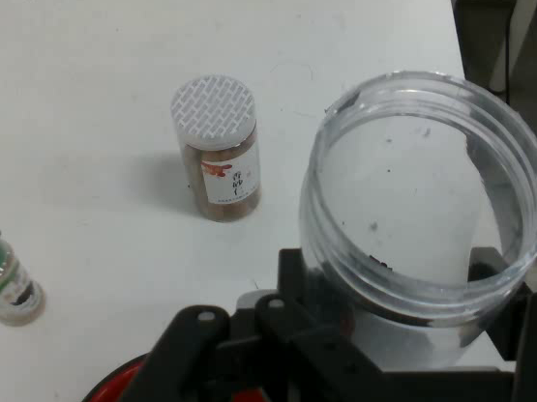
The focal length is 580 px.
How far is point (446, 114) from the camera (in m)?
0.182
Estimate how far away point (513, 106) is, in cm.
130.5
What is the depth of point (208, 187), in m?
0.481
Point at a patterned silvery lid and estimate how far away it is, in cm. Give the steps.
Position in the image: (212, 107)
Opposite edges: (171, 113), (253, 113)
Apparent size = 253 − 171 = 82 px
Actual size ≈ 6.1 cm
Distance from the camera = focal length × actual size / apparent size = 580 × 6.1 / 82 = 43.1 cm
